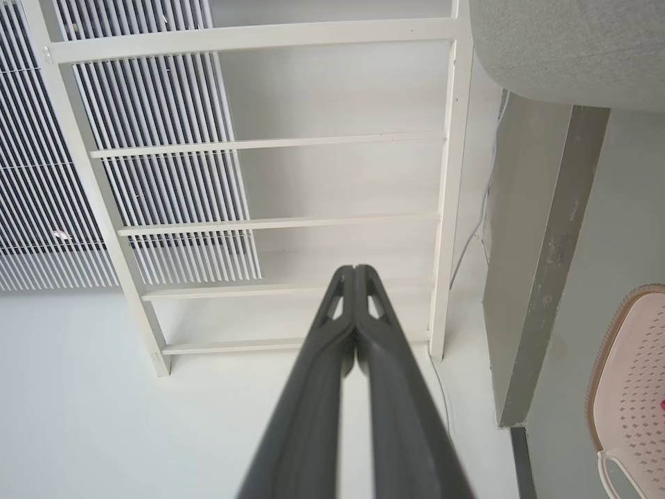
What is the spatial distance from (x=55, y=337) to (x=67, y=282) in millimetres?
173

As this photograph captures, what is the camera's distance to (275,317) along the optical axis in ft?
3.426

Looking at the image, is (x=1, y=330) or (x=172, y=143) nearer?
(x=172, y=143)

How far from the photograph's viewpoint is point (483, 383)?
98.7 cm

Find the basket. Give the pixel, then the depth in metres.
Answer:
(628, 374), 0.453 metres

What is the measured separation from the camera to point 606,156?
0.541 m

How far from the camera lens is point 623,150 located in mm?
507

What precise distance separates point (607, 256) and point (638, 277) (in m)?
0.069

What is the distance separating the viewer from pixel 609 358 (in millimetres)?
447

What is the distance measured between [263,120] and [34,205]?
672 mm

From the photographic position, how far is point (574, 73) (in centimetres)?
22.0

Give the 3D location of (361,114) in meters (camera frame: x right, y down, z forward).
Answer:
(0.074, -0.334, 0.839)

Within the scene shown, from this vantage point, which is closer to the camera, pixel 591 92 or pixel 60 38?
pixel 591 92

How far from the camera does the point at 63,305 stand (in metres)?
1.076

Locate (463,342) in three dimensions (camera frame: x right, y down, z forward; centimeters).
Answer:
(39.6, 28.2, 101.9)

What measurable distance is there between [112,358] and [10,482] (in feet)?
1.386

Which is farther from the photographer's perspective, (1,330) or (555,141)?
(1,330)

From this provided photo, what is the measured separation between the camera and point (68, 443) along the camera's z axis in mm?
961
